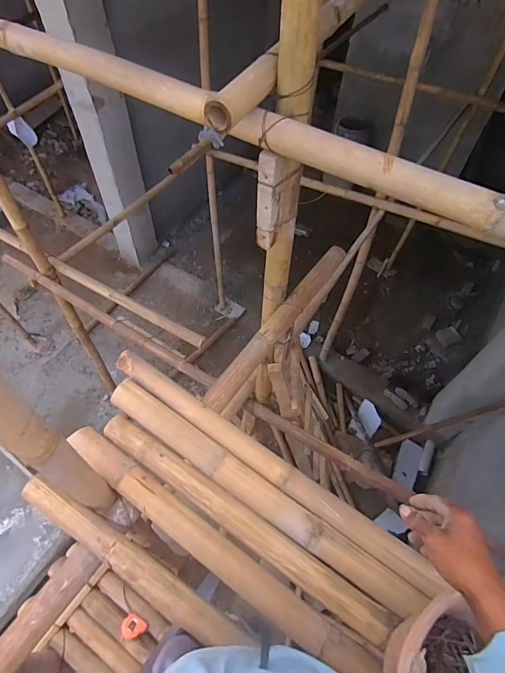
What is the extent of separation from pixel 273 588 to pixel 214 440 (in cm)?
29.3

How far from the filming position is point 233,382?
101.5cm

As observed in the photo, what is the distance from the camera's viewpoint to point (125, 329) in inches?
75.69

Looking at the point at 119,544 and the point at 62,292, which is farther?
the point at 62,292

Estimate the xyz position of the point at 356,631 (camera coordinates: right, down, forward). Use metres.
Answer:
(0.180, 0.513, 0.717)

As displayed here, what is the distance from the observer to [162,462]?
856 millimetres

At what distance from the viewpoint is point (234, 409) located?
1.641 meters

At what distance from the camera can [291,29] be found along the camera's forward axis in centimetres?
59.2

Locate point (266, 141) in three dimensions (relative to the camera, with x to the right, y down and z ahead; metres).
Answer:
(0.023, -0.345, 0.695)

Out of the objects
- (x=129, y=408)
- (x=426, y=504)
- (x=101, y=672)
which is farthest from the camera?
(x=101, y=672)

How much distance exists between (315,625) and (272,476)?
0.848 ft

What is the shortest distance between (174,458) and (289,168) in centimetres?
64.6

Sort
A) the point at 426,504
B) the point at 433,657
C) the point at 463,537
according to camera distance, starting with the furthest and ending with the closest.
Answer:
1. the point at 433,657
2. the point at 426,504
3. the point at 463,537

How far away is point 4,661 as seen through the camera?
2.358 feet

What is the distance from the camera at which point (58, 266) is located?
6.890 feet

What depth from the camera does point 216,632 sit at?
0.712 meters

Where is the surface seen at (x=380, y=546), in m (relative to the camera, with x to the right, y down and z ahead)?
(0.249, 0.407, 0.797)

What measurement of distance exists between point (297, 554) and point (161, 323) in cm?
136.9

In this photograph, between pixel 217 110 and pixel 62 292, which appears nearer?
pixel 217 110

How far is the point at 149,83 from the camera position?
0.739 meters

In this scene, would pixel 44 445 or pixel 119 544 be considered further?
pixel 119 544

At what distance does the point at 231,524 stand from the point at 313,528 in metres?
0.162

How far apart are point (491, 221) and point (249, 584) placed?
73.7 cm
